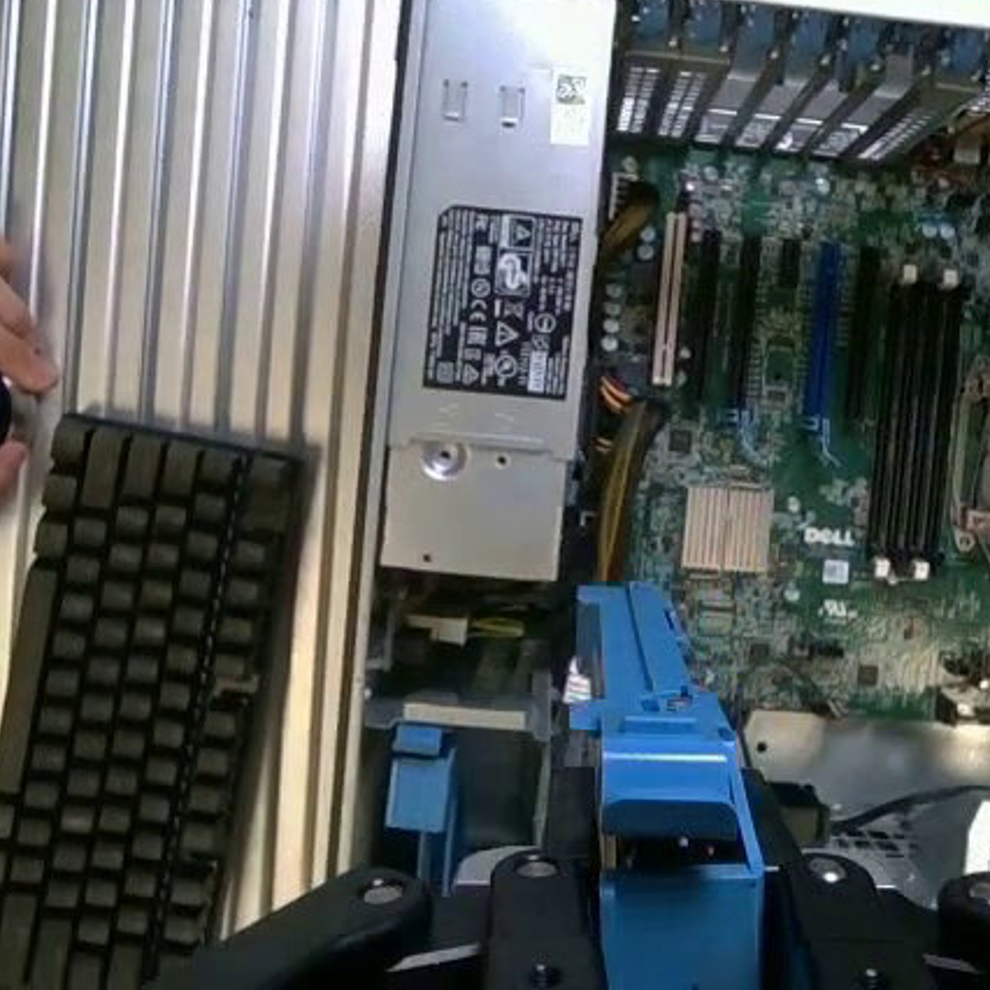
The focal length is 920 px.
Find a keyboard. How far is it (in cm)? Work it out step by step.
Pixel: (156, 584)
Endpoints: (7, 698), (247, 744)
Apparent span = sqrt((247 - 7)^2 + (744 - 698)^2) = 244 px
Real span: about 12.3 cm
Distance = focal length * real span / apparent span = 920 * 12.3 / 244 = 46.4 cm
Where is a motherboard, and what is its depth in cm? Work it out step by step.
Pixel: (909, 512)
Endpoints: (884, 716), (909, 168)
Apparent span = sqrt((909 - 884)^2 + (716 - 168)^2) = 549 px
Real span: about 28.9 cm
Distance = focal length * real span / apparent span = 920 * 28.9 / 549 = 48.4 cm
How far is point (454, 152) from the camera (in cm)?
31.9
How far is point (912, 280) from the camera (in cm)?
46.0
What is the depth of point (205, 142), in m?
0.486
